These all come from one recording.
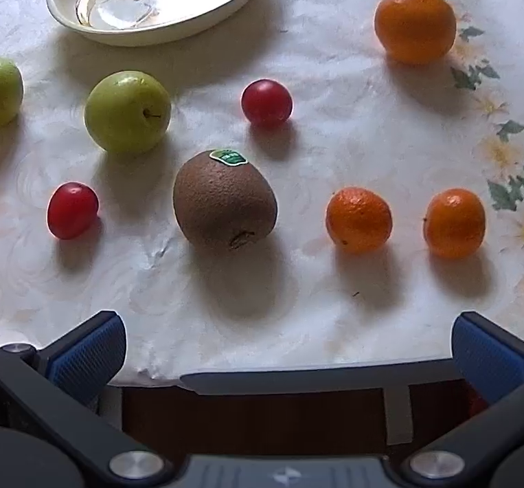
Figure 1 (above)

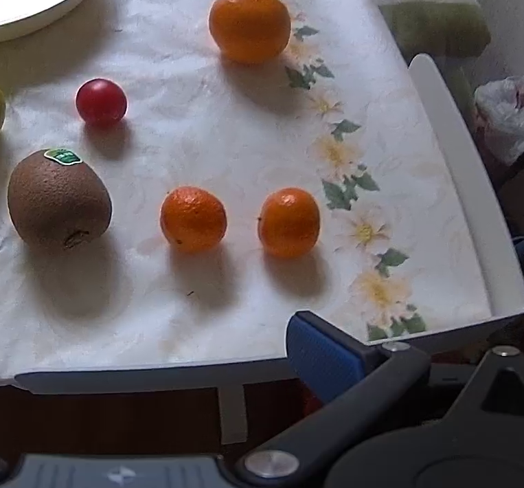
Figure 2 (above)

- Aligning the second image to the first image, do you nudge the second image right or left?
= right
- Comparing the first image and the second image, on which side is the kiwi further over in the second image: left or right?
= left
